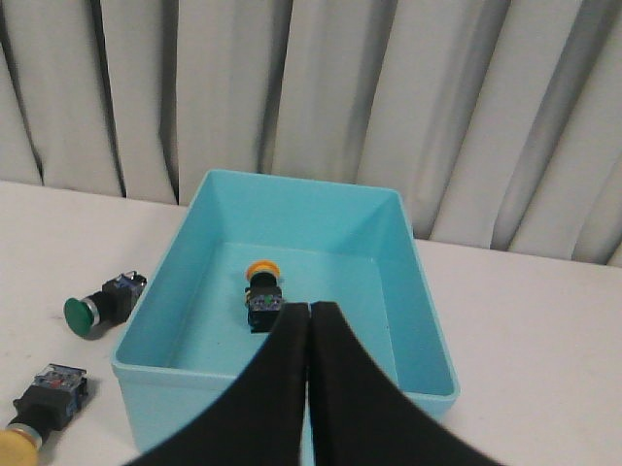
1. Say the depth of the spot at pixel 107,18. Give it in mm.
539
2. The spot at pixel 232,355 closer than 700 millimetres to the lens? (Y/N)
Y
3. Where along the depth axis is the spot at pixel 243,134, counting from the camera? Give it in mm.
604
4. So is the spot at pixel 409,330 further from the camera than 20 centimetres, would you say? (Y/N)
Y
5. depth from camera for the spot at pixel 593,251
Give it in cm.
68.5
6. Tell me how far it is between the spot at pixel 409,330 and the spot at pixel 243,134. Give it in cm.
31.8
